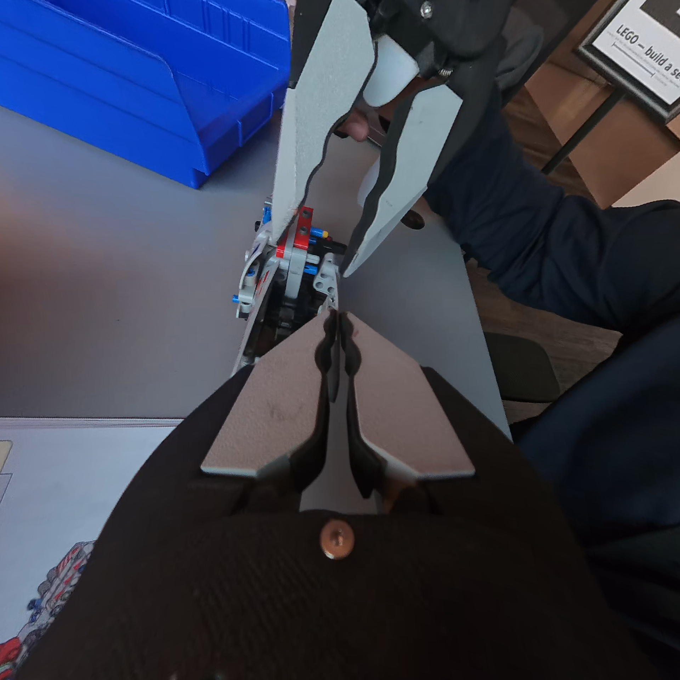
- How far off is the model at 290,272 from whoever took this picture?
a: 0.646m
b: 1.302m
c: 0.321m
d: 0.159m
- d
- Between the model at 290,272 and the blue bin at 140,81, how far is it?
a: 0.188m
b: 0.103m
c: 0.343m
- a
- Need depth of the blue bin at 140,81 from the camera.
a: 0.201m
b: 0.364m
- a
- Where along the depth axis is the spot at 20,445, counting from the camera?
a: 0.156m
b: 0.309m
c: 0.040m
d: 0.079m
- a
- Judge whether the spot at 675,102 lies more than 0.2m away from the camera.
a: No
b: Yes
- b
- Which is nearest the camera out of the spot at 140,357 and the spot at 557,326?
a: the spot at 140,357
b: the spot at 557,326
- a
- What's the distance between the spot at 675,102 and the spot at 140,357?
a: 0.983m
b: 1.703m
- a
